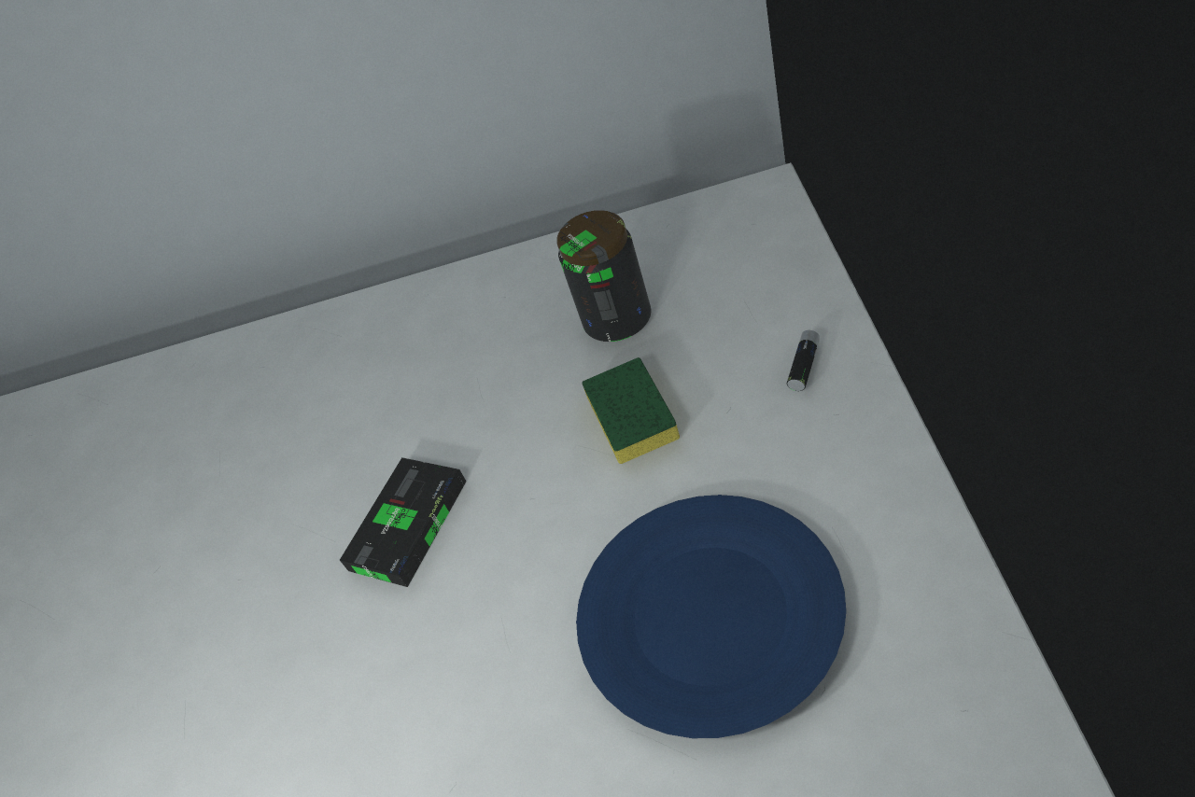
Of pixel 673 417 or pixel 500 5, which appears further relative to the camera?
pixel 500 5

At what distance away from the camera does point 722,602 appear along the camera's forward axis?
2.730 ft

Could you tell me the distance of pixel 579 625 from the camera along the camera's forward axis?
2.743 feet

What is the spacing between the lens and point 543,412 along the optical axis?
1025 millimetres

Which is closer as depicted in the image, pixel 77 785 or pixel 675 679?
pixel 675 679

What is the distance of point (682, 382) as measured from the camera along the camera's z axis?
3.304 feet

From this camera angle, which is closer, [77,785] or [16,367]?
[77,785]

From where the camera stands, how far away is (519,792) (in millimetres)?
772

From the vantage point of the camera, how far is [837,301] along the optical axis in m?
1.028

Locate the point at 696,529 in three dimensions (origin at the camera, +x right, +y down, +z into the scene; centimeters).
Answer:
(8.7, 11.5, 87.7)

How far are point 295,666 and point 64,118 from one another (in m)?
0.666

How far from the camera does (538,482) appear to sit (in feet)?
3.172

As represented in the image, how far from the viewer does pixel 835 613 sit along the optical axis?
79.0 centimetres

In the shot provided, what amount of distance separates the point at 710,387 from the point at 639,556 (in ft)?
0.675

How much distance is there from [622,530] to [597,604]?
0.073 meters

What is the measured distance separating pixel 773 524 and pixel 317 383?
1.836ft

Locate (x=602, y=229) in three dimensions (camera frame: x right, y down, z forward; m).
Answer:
(0.005, -0.168, 0.996)
